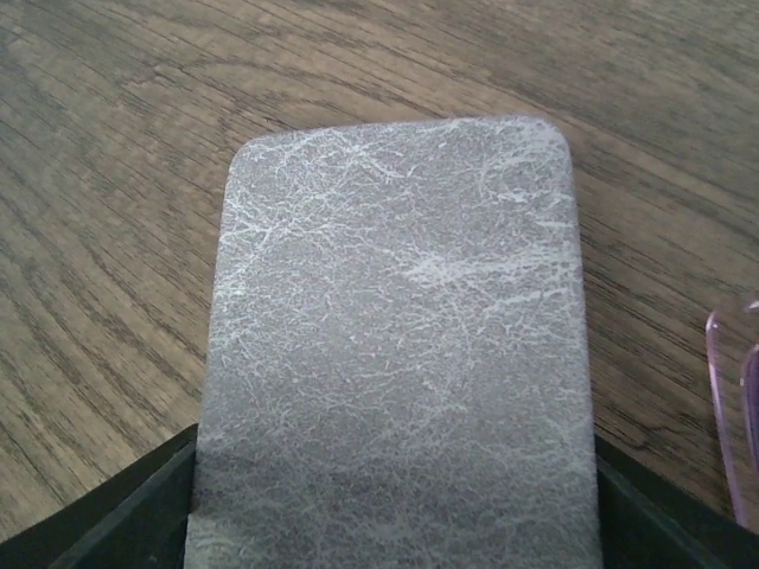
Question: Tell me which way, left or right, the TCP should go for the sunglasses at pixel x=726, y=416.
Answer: Right, I think.

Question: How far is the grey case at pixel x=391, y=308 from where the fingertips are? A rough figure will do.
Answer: Around 4 centimeters, I'd say.

